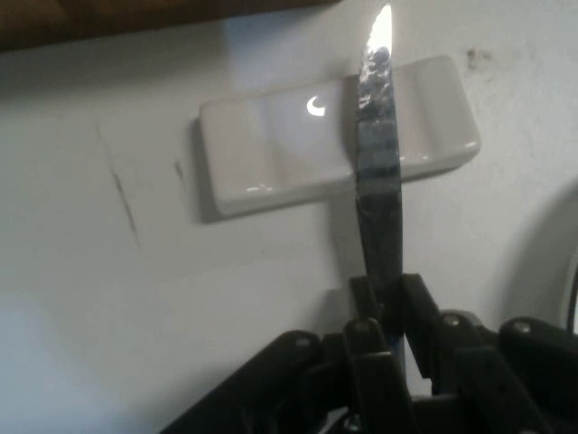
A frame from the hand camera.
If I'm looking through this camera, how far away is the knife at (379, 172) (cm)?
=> Approx. 20.0 centimeters.
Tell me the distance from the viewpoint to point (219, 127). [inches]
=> Approx. 8.0 inches.
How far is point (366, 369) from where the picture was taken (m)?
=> Approx. 0.111 meters.
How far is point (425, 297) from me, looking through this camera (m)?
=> Approx. 0.162 meters.
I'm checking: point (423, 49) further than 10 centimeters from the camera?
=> Yep.
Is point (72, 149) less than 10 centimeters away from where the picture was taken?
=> Nope.
